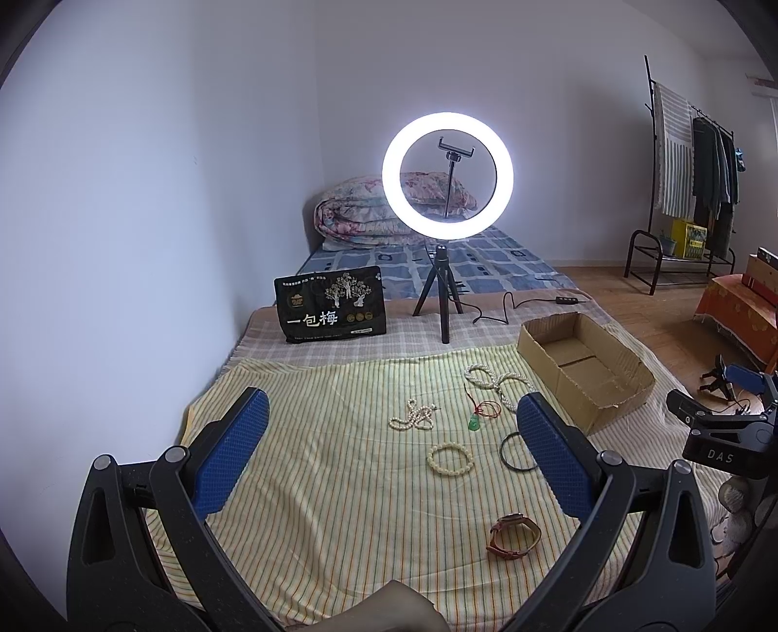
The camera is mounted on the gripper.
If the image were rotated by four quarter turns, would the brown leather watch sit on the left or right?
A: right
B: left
A
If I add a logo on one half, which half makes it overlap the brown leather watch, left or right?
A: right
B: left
A
